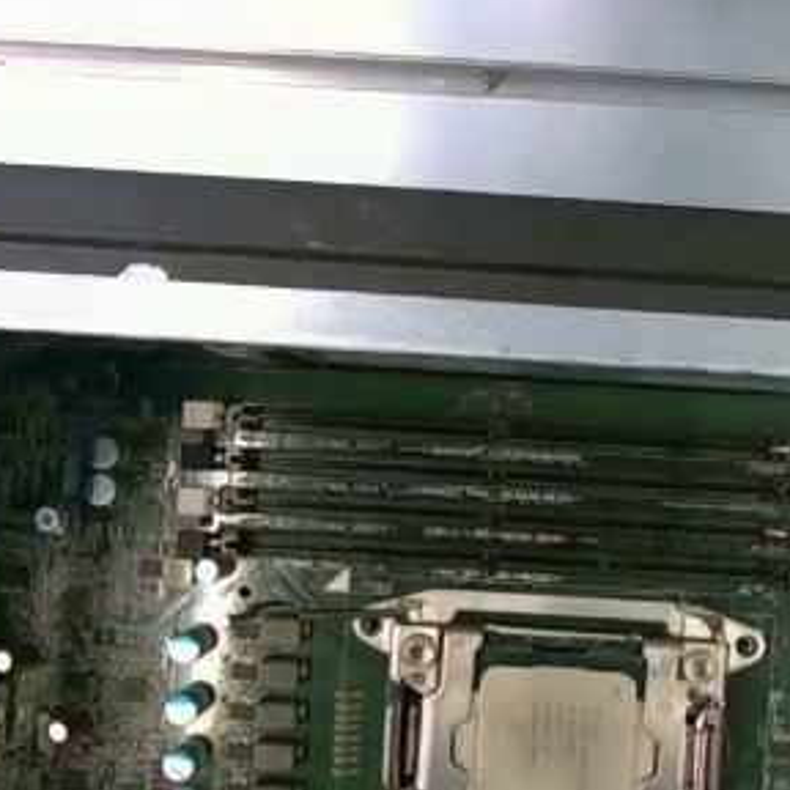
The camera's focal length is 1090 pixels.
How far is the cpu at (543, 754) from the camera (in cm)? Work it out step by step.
Physical span ≈ 4.5 cm
Endpoints: (459, 754), (640, 754)
Span in pixels = 640 - 459 = 181 px
Distance from the camera = focal length · physical span / span in pixels = 1090 · 4.5 / 181 = 27.1 cm
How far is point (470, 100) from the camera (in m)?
0.299
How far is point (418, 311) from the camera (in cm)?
12.5
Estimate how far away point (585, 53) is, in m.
0.298
